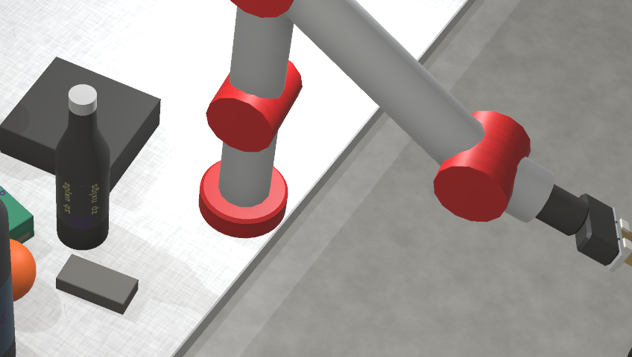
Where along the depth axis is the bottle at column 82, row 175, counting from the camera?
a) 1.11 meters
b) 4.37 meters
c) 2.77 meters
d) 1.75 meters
d
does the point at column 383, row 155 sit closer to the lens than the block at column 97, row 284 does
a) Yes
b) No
b
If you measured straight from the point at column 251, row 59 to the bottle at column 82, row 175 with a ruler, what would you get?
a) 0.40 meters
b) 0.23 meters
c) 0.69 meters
b
